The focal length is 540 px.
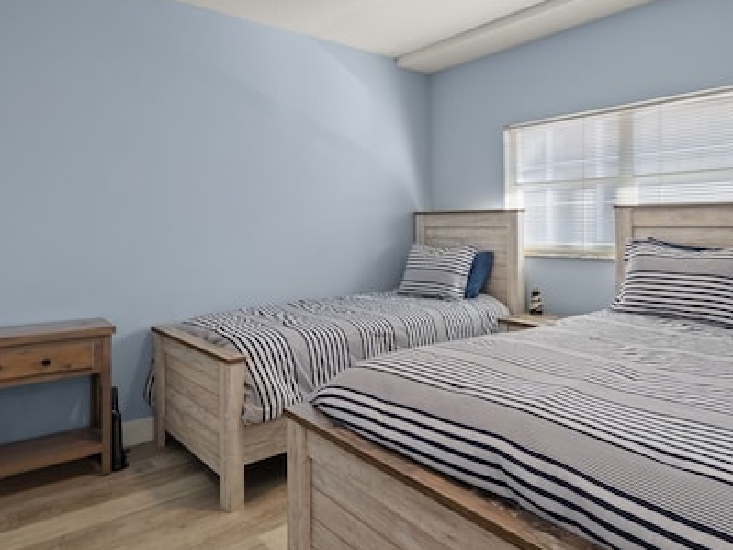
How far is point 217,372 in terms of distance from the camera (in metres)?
2.57

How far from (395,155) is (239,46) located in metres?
1.40

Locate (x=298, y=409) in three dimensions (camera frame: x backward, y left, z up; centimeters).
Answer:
(-175, 20, -40)

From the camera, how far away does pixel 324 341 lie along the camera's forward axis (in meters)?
2.71

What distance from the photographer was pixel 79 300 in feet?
10.1

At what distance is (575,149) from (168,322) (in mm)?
2715

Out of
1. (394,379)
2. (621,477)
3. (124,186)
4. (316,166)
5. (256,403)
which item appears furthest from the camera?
(316,166)

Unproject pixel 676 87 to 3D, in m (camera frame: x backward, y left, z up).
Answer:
(-2.74, -1.71, 1.03)

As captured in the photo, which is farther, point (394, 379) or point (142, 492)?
point (142, 492)

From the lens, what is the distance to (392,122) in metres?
4.22

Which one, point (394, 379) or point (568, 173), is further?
point (568, 173)

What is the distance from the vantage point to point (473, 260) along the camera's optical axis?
3640mm

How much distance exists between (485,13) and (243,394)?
8.45 ft

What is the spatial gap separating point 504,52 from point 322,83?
1328 mm

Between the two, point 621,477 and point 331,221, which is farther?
point 331,221

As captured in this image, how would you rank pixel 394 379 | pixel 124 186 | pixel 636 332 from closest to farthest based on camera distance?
pixel 394 379 < pixel 636 332 < pixel 124 186

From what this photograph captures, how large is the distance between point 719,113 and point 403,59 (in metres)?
2.32

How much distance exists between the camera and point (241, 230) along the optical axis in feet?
11.7

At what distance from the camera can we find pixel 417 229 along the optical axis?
14.3 ft

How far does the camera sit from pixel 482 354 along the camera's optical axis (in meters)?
1.67

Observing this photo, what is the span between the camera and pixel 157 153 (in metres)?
3.24

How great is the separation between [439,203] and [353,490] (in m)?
3.21

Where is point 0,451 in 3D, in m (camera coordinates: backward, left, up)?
(-2.83, 1.66, -0.80)
